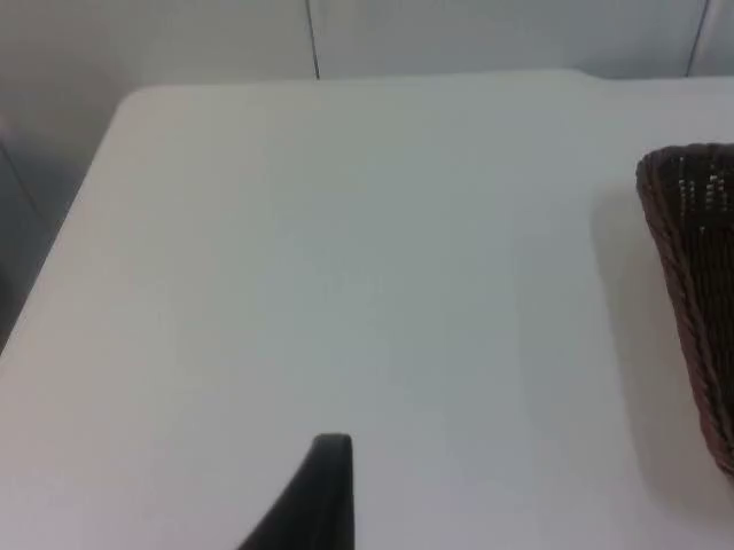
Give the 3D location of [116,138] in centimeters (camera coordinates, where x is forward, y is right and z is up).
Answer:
(63.8, -22.9, 13.5)

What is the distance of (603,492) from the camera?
0.369 m

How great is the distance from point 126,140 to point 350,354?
33.7 centimetres

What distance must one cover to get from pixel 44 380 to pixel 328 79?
1.313 feet

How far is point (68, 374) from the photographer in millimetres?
436

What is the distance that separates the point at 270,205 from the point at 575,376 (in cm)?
27.0

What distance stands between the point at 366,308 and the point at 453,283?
0.064 m

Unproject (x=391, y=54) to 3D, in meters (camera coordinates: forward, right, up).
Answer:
(0.682, 0.019, 0.226)

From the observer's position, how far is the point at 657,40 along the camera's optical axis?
674 mm

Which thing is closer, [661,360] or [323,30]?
[661,360]

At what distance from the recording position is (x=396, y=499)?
14.47 inches

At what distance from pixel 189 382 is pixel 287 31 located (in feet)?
1.264

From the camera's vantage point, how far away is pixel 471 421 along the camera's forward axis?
1.305 feet

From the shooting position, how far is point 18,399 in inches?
16.75

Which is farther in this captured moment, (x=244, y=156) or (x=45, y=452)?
(x=244, y=156)

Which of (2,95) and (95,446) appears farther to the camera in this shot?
(2,95)

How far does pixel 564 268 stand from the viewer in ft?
1.627

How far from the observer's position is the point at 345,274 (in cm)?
49.4

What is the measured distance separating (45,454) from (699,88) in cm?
60.8

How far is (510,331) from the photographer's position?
1.451ft

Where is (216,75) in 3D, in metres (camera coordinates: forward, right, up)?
(0.698, -0.153, 0.210)
